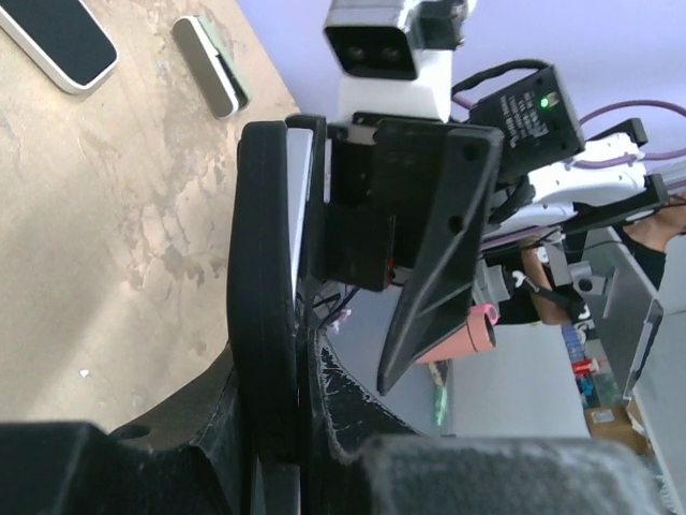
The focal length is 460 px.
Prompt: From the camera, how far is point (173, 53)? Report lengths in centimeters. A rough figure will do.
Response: Roughly 45 cm from the viewpoint.

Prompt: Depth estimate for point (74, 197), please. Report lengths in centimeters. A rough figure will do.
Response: Maybe 30 cm.

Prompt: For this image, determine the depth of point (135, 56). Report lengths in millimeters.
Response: It's 401 mm away.

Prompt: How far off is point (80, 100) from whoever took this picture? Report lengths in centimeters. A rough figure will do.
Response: The camera is 33 cm from point (80, 100).

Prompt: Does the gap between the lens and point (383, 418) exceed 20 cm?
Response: No

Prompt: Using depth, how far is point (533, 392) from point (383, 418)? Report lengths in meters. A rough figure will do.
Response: Estimated: 2.97 m.

